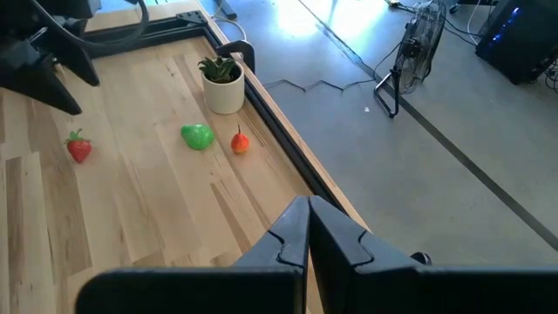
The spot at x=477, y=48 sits 2.4 m from the camera.
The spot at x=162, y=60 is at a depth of 0.6 m.
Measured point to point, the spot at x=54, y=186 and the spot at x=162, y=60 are 0.3 m apart.
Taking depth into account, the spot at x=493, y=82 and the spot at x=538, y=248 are 1.4 m apart.
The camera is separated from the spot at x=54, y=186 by 0.4 m.
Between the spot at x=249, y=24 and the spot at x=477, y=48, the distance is 2.0 m.
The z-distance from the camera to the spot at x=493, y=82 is 2.2 m.
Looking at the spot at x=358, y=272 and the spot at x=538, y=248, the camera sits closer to the spot at x=358, y=272.
